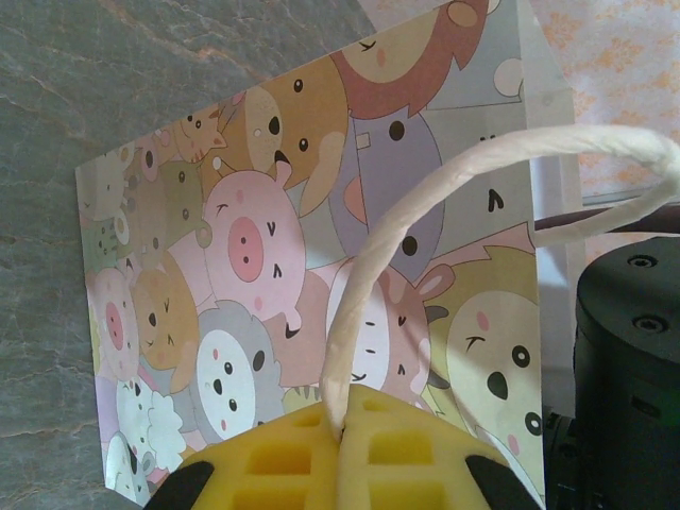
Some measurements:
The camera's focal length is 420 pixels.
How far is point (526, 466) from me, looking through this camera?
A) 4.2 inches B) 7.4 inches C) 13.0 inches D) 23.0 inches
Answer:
A
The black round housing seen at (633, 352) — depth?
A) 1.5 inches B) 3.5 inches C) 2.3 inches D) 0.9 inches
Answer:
B
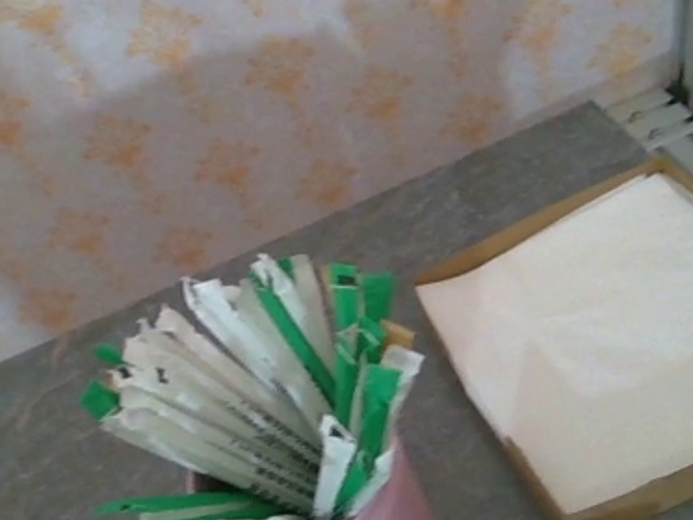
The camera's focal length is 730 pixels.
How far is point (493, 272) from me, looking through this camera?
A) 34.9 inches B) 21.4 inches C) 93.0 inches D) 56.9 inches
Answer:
B
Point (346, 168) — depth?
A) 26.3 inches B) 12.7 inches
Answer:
A
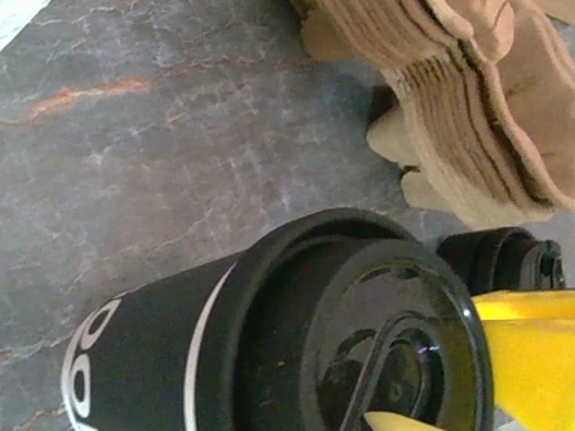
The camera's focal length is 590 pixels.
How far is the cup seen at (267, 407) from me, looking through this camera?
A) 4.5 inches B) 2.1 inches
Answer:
A
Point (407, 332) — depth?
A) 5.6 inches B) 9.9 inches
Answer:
A
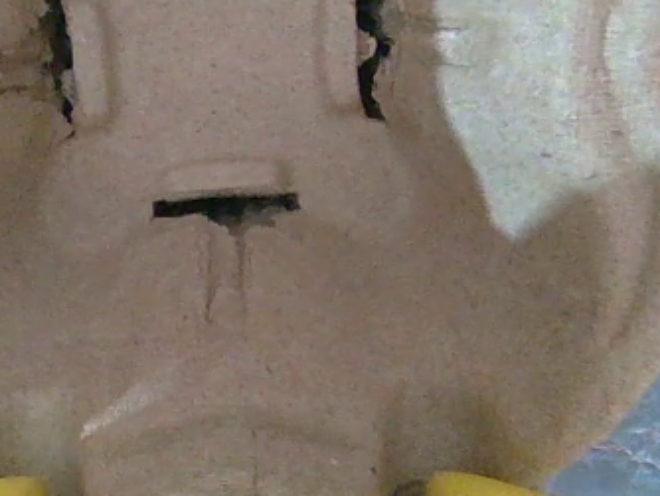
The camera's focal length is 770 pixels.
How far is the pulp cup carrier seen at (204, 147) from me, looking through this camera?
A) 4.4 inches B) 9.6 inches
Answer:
A
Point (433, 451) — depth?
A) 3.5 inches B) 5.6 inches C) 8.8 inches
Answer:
A
